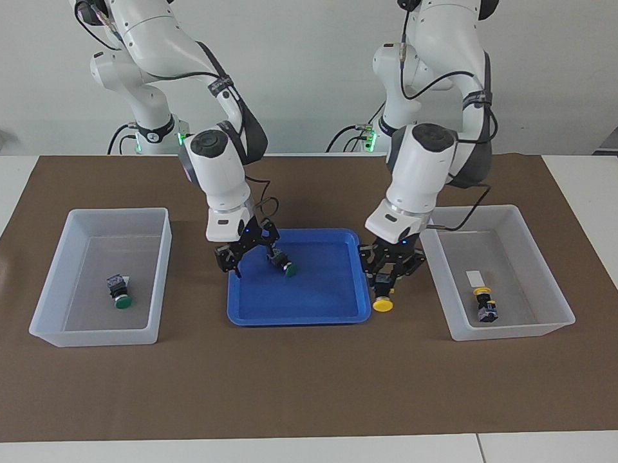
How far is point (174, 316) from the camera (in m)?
0.923
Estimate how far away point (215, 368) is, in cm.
85.6
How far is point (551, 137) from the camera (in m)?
2.093
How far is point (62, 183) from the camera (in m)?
1.156
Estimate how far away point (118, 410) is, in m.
0.803
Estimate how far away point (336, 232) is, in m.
1.050
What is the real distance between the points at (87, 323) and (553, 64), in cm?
206.6
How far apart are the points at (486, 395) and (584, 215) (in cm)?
66.1
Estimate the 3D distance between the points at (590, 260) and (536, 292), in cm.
23.0
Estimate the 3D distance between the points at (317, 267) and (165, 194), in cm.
49.1
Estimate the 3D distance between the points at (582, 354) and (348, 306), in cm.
53.4
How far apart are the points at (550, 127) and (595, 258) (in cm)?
125.7
